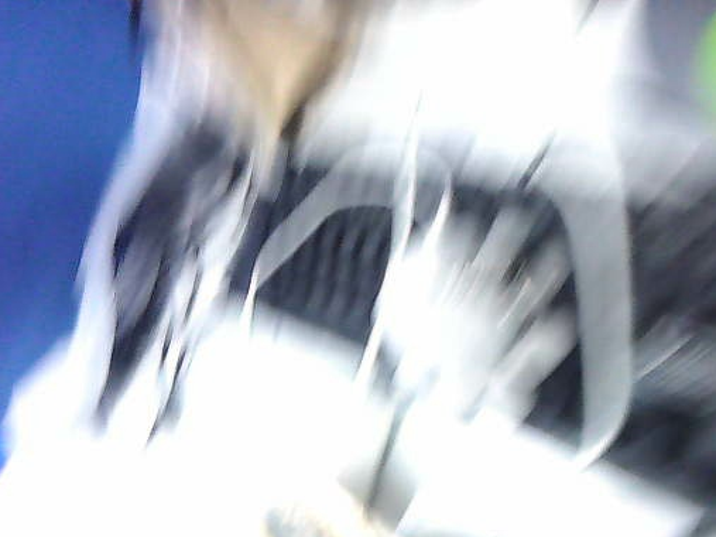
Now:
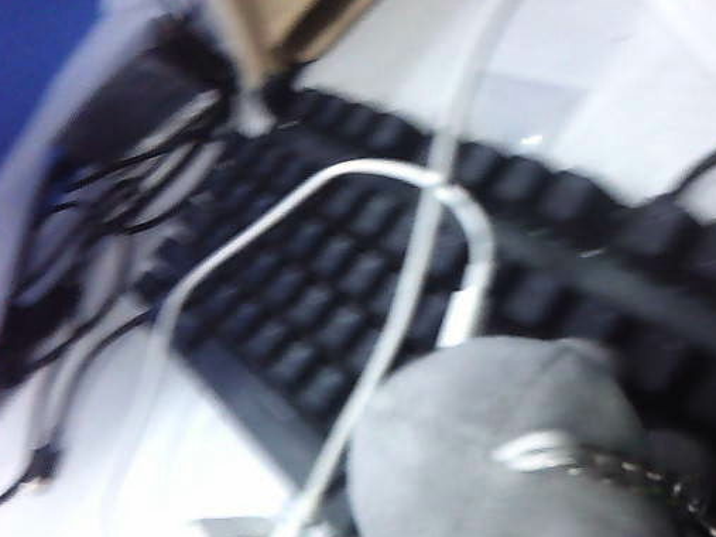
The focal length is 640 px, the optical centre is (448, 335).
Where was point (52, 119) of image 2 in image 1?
[131, 178]
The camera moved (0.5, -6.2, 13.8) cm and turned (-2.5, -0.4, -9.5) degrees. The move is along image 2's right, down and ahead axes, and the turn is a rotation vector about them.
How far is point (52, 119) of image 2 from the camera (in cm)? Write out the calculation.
Match in image 1: (131, 178)
Lens distortion: small
With the camera's turn undone = (131, 178) rotated by (2.5, 0.4, 9.5) degrees = (165, 98)
Disparity in x = 165 − 52 = 113 px
Pixels from centre = 165 − 448 = -283 px
Depth = (focal length × move right − pixels from centre × move ahead) / disparity = (640 × 0.5 − (-283) × 13.8) / 113 = (320 − (-3905.4)) / 113 = 4225.4 / 113 = 37.4 cm
